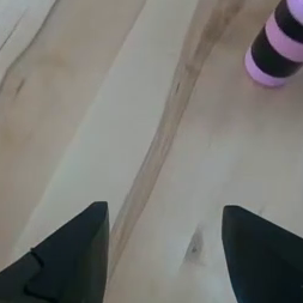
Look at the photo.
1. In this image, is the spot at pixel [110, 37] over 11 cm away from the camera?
yes
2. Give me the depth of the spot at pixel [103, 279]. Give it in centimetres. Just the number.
9.6
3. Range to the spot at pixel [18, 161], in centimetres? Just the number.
22.3
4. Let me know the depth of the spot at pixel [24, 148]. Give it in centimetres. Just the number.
22.6
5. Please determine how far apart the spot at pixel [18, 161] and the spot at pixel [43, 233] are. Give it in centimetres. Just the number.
4.5
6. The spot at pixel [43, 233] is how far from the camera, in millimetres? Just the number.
213
